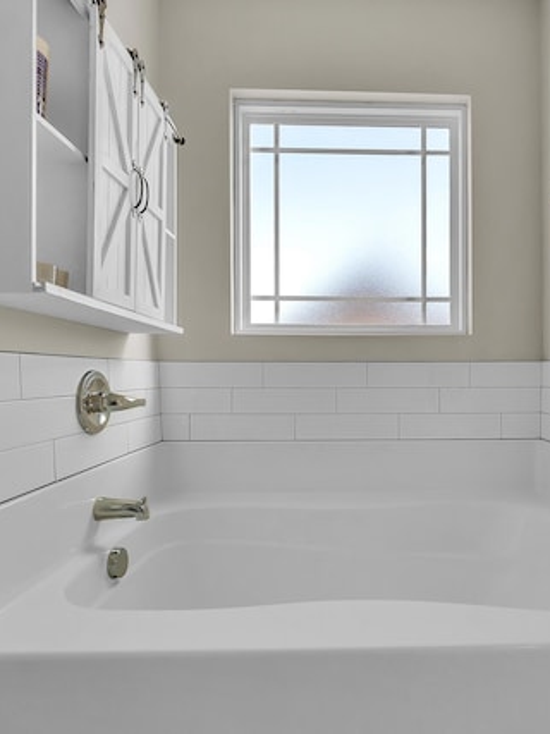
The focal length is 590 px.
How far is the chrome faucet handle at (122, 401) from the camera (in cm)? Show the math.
Edge pixels: (105, 405), (146, 400)
Actual span ≈ 10.3 cm
Span in pixels = √((146 - 105)² + (405 - 400)²) = 41 px
Depth = focal length × actual span / span in pixels = 590 × 10.3 / 41 = 148.2 cm
